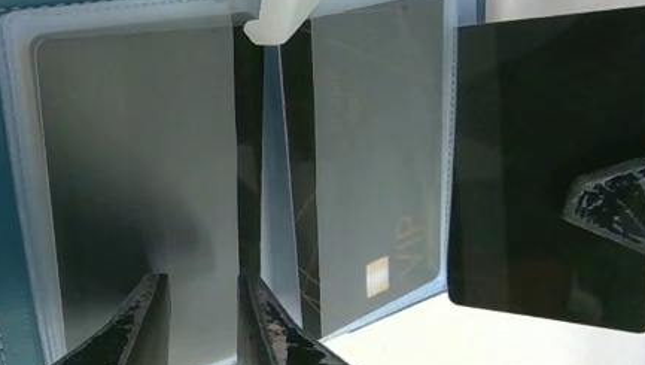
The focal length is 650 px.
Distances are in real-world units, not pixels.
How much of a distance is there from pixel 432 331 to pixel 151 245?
0.123 meters

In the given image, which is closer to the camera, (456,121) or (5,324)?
(5,324)

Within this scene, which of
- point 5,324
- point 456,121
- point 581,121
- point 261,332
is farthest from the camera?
point 456,121

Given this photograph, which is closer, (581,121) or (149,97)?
(149,97)

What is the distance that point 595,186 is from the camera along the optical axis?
0.172m

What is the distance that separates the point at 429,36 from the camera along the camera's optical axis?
0.184 meters

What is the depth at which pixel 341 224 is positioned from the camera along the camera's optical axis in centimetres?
17.9

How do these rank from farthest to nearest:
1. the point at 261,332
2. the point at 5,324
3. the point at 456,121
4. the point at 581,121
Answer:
the point at 456,121 > the point at 581,121 > the point at 5,324 > the point at 261,332

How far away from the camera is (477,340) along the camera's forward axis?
9.90 inches

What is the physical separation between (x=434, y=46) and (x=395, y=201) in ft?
0.144

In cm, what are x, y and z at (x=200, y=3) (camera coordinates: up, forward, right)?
(3.9, 14.0, -2.7)

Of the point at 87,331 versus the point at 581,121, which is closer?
the point at 87,331

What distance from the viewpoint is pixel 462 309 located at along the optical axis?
0.241 m

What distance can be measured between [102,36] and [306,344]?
75 mm

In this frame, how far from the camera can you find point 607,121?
171 mm

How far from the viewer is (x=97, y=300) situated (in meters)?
0.138

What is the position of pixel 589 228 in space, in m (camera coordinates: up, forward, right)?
(-0.012, 0.176, 0.066)

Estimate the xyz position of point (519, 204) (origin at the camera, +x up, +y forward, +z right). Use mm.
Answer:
(-6, 188, 53)

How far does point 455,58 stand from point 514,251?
0.057 meters

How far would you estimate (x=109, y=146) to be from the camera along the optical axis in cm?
13.2

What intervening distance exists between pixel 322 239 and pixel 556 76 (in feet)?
0.233

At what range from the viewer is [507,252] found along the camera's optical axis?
19.4 cm

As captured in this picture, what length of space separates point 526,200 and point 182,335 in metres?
0.100
